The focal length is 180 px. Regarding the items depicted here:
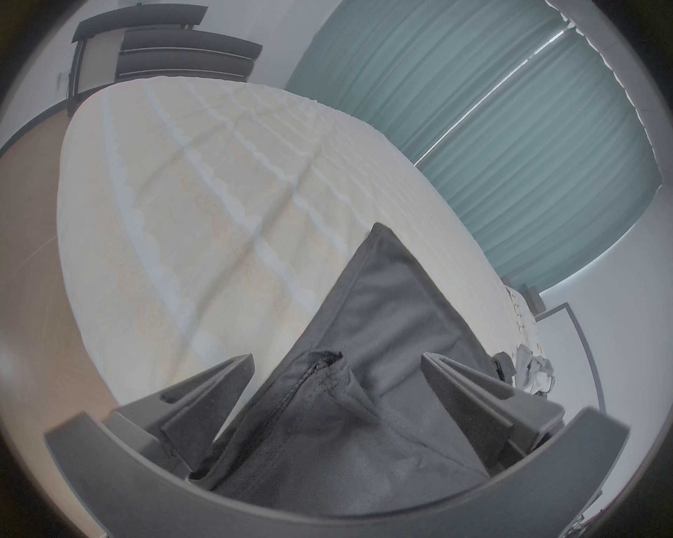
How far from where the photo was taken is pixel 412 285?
8.94 inches

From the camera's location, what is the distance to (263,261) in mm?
134

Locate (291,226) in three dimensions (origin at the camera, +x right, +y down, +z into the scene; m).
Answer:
(-0.041, -0.040, 0.167)

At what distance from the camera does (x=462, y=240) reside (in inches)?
27.26

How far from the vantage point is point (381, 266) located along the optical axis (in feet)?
0.682

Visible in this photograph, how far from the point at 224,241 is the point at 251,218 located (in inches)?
1.29

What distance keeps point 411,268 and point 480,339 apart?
0.859 feet

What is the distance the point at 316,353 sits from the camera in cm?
12.2

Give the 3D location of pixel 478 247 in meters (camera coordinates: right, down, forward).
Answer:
(0.977, -0.149, 1.036)

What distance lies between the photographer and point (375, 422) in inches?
4.44

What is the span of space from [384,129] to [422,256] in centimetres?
153.9

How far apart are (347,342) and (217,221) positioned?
0.140 meters

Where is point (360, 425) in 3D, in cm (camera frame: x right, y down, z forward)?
(1.9, 11.3, 10.6)

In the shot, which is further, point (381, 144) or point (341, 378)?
point (381, 144)

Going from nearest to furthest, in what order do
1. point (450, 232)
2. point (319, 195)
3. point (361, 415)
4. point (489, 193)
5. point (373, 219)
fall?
point (361, 415)
point (319, 195)
point (373, 219)
point (450, 232)
point (489, 193)

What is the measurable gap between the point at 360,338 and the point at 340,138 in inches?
18.85

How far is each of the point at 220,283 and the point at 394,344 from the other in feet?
0.513

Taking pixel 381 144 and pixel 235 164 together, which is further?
pixel 381 144

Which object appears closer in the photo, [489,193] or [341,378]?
[341,378]

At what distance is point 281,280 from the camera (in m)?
0.136

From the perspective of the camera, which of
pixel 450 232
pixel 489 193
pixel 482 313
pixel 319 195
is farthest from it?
pixel 489 193

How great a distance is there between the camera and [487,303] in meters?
0.475

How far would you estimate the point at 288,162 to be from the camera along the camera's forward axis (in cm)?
21.4
